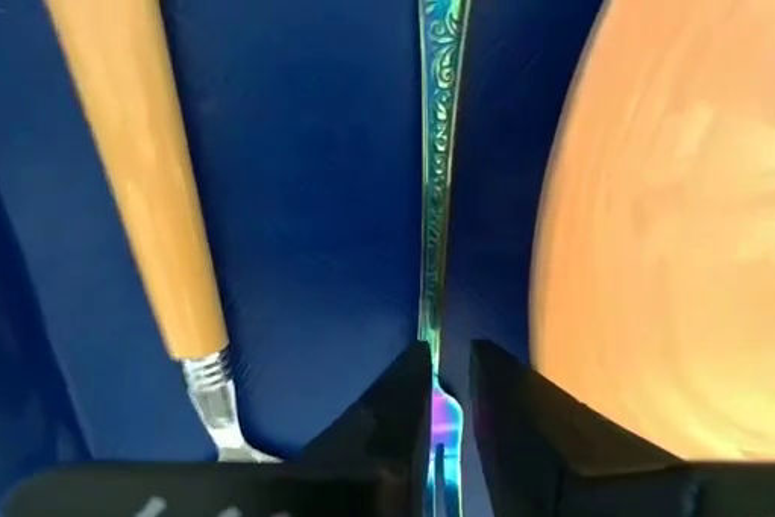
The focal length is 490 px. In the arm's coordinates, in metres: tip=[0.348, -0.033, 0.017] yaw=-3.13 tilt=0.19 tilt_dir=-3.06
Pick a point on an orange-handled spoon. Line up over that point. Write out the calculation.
Orange-handled spoon: at (140, 181)
Going straight down, the gripper lands at: (433, 334)
Error right in the image ~ -0.061 m
Error up in the image ~ 0.040 m
Image right, in the arm's axes = (cos(yaw), sin(yaw)) = (cos(-3.13), sin(-3.13)) = (-1.000, -0.012)
Image up, in the arm's axes = (-sin(yaw), cos(yaw)) = (0.012, -1.000)
Move = error right * image right + error up * image up = -0.061 * (-1.000, -0.012) + 0.040 * (0.012, -1.000) = (0.061, -0.039) m
Goal = tip + move = (0.348, -0.033) + (0.061, -0.039) = (0.409, -0.072) m
Length of the move = sqrt(0.061**2 + (-0.039)**2) = 0.072 m
Lined up before the move (within 0.02 m)? 0.072 >= 0.02, so no
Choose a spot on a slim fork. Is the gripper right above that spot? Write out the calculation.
Slim fork: at (437, 181)
Going straight down, the gripper lands at: (433, 334)
Error right in the image ~ -0.001 m
Error up in the image ~ 0.038 m
Image right, in the arm's axes = (cos(yaw), sin(yaw)) = (cos(-3.13), sin(-3.13)) = (-1.000, -0.012)
Image up, in the arm's axes = (-sin(yaw), cos(yaw)) = (0.012, -1.000)
Move = error right * image right + error up * image up = -0.001 * (-1.000, -0.012) + 0.038 * (0.012, -1.000) = (0.001, -0.038) m
Goal = tip + move = (0.348, -0.033) + (0.001, -0.038) = (0.349, -0.071) m
Length of the move = sqrt(0.001**2 + (-0.038)**2) = 0.038 m
Lined up (within 0.02 m)? 0.038 >= 0.02, so no
